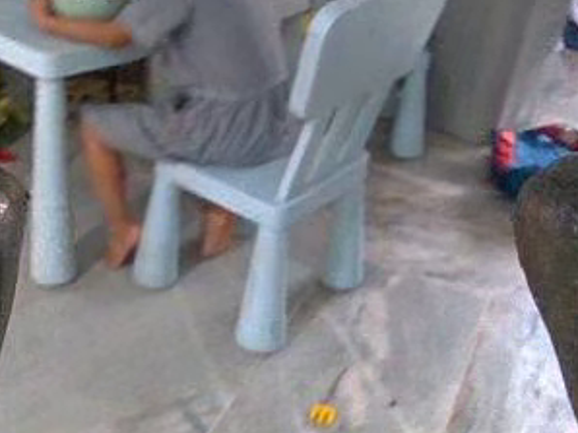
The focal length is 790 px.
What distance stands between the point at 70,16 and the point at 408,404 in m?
0.83

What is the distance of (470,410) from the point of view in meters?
1.30

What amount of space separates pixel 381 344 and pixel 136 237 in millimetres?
469

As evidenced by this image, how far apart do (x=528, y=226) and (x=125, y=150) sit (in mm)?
1225

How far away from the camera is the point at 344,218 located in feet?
4.70

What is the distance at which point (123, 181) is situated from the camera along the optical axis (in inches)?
53.10

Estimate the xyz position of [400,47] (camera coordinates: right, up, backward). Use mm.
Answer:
(169, 258, -1202)

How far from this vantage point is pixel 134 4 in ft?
3.93

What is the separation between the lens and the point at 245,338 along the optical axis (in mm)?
1321

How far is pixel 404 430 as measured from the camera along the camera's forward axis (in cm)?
124.9

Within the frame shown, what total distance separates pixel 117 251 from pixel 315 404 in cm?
45.0

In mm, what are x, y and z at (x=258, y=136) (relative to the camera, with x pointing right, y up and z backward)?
(-51, 131, -1290)

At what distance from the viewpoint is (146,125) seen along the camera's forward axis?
1.26 meters

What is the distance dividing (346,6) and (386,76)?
270 mm

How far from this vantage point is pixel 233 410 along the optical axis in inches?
47.96

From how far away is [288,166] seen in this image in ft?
4.31

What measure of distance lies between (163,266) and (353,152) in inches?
15.53

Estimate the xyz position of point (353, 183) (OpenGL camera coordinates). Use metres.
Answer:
(0.111, 0.058, -1.380)
